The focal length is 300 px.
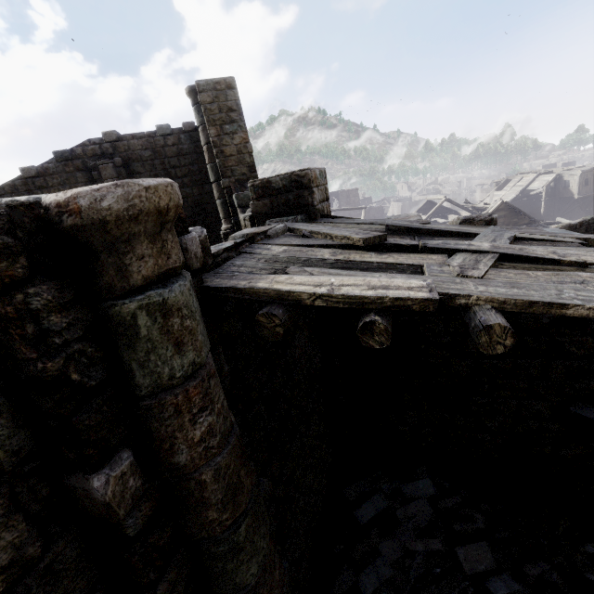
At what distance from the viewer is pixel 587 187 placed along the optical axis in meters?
36.7

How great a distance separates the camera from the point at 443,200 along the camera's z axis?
38219mm

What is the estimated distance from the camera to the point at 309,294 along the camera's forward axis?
2164 mm

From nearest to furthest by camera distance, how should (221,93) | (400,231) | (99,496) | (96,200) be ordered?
(96,200) → (99,496) → (400,231) → (221,93)

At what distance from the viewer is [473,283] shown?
95.3 inches

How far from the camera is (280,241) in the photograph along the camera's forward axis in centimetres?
393

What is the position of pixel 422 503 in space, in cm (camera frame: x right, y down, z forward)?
(256, 421, 605)

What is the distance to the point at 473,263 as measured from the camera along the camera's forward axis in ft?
9.41

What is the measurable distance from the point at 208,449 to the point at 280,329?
929 millimetres

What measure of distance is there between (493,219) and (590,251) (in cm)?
186

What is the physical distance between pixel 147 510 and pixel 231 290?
152cm

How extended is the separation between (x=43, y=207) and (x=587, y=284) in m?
3.71

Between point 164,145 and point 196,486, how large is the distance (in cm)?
1574

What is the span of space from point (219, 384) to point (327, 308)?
4354 millimetres

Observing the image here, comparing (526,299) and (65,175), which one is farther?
(65,175)

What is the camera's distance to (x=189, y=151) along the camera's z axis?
14.4 m

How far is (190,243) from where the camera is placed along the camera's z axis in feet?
7.51

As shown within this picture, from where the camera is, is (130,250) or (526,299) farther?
(526,299)

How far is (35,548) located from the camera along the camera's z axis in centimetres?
153

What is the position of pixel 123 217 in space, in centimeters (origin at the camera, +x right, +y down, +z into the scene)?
(-86, -39, 147)

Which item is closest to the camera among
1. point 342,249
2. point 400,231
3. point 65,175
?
point 342,249

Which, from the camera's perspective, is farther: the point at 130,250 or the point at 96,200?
the point at 130,250

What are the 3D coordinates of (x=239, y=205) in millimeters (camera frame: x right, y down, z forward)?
(-1971, -3157, 10258)
